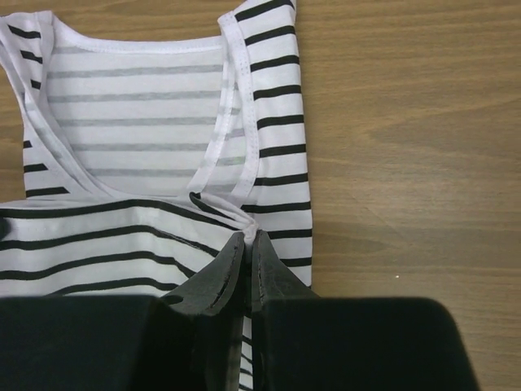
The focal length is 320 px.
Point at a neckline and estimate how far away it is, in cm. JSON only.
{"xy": [69, 163], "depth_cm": 23.5}
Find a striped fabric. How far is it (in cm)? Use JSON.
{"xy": [134, 124], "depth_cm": 23.1}
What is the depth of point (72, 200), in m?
0.234
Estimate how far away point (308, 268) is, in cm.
21.0
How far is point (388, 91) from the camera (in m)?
0.207
